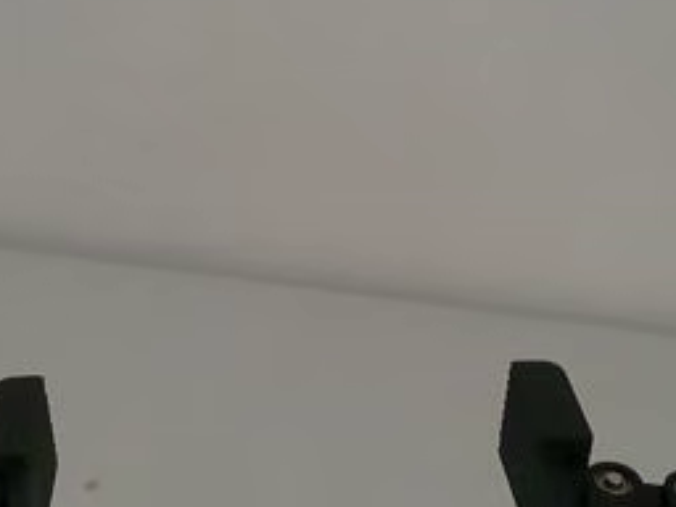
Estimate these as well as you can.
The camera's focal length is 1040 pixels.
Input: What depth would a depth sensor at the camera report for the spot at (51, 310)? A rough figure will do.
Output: The spot at (51, 310) sits about 0.45 meters away.
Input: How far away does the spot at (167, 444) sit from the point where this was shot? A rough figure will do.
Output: Roughly 0.38 meters from the viewpoint.
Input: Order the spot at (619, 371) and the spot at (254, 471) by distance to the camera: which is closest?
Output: It's the spot at (254, 471).
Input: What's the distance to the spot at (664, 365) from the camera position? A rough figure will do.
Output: The spot at (664, 365) sits about 0.46 meters away.
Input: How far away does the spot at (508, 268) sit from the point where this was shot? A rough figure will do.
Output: About 0.47 meters from the camera.
